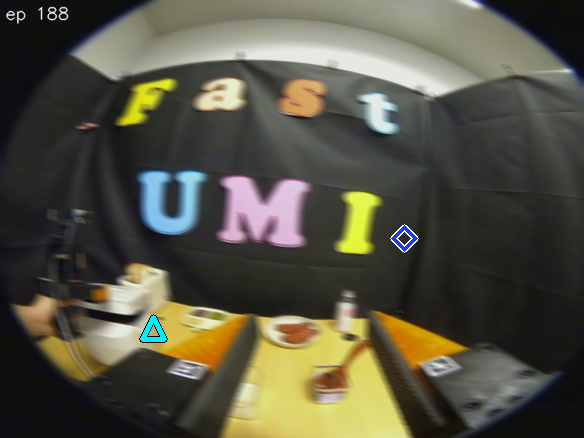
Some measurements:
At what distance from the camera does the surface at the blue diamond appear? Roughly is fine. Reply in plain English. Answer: The surface at the blue diamond sits about 93cm away.
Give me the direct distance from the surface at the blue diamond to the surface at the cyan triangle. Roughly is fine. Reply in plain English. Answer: My estimate is 110cm.
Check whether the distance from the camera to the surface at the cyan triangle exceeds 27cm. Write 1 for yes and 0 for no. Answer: 1
